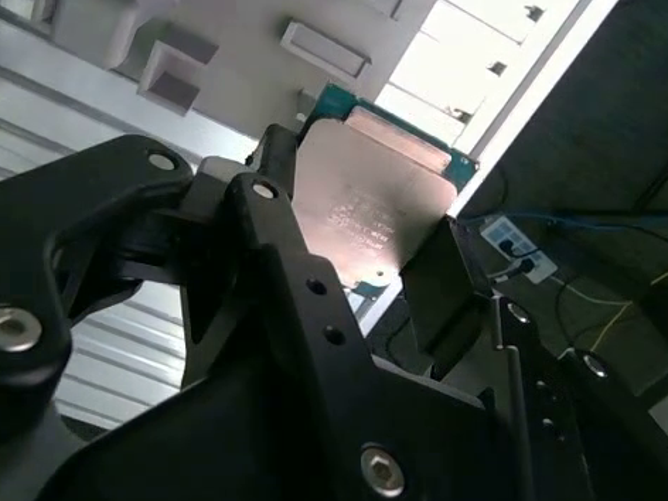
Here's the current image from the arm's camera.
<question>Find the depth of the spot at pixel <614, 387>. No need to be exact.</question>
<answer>4 inches</answer>
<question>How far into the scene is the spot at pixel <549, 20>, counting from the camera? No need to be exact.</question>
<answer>14 inches</answer>
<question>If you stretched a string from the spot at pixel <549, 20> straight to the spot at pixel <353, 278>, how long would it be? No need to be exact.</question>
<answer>11 inches</answer>
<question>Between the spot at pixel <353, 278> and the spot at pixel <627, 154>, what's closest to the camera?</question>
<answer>the spot at pixel <353, 278></answer>
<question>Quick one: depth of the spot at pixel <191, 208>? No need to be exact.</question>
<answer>4 inches</answer>
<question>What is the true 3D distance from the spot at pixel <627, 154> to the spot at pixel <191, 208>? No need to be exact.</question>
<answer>55 inches</answer>
